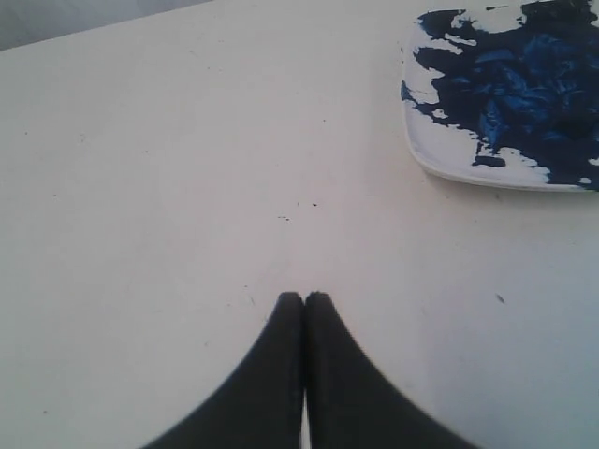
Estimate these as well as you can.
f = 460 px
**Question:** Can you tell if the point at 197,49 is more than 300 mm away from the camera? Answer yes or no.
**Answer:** Yes.

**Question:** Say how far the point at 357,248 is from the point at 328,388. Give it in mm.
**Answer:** 211 mm.

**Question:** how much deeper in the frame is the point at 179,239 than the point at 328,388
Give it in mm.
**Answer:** 245 mm.

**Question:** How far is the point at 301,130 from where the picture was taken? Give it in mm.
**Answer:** 383 mm.

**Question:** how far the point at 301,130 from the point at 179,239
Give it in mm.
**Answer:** 137 mm.

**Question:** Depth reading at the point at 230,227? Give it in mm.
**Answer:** 318 mm.

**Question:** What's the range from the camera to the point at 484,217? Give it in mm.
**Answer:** 281 mm.

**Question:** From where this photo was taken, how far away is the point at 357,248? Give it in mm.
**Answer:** 284 mm.

